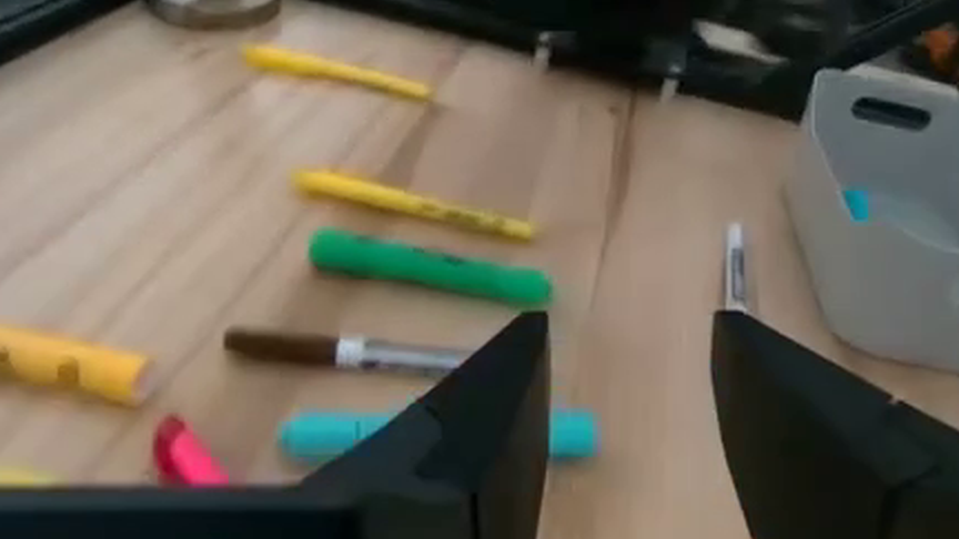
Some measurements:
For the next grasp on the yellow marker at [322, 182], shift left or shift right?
Going by the photo, left.

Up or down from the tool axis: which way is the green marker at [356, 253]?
In the end effector's frame, the vertical direction toward the green marker at [356, 253] is down.

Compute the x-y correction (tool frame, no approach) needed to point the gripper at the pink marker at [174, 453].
15.4cm to the left and 11.0cm down, roughly.

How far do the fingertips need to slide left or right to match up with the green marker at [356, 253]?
Looks like 11.8cm to the left.

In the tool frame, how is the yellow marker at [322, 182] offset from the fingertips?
It's 15.1cm to the left, 6.0cm down and 29.1cm forward.

